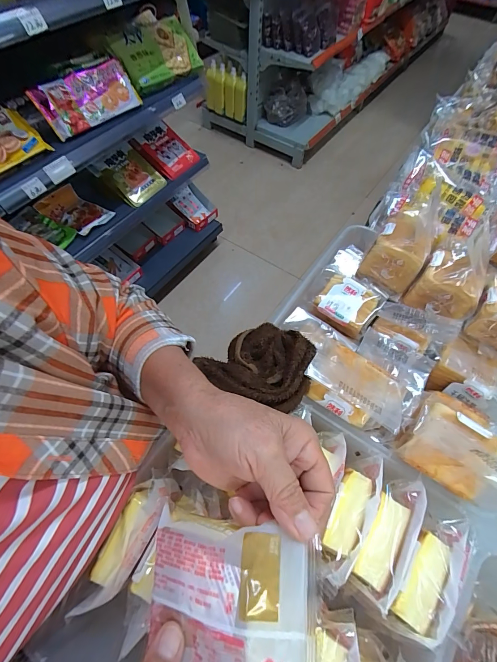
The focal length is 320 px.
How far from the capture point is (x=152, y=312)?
11.63 inches

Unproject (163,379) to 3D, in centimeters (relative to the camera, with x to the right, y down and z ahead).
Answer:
(-6.3, 3.6, 23.9)

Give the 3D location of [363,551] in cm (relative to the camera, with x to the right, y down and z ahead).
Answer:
(9.9, 18.9, 27.6)

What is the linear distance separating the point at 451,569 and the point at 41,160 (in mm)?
853

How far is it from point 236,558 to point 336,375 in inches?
6.35

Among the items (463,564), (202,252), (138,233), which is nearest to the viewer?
(463,564)

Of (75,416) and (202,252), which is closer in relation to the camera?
(75,416)

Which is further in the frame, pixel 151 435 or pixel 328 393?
pixel 328 393

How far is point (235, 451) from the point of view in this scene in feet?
0.601

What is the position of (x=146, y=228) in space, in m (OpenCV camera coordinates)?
(-0.362, -0.364, 1.148)

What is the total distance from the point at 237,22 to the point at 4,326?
1249mm

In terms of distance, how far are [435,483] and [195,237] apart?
122.0 cm

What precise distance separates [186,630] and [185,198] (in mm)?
1267

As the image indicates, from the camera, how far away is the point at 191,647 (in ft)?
0.622

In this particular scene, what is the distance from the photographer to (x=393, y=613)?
26.4 centimetres

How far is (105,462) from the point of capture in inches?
9.32

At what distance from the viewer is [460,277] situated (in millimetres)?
354

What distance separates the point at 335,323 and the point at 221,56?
1256mm

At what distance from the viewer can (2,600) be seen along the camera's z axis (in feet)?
0.617

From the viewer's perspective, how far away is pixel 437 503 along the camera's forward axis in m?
0.302

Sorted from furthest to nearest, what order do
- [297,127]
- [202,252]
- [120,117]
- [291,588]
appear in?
1. [297,127]
2. [202,252]
3. [120,117]
4. [291,588]

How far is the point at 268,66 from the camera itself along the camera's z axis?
1220mm

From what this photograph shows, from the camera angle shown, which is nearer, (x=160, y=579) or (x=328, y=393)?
(x=160, y=579)
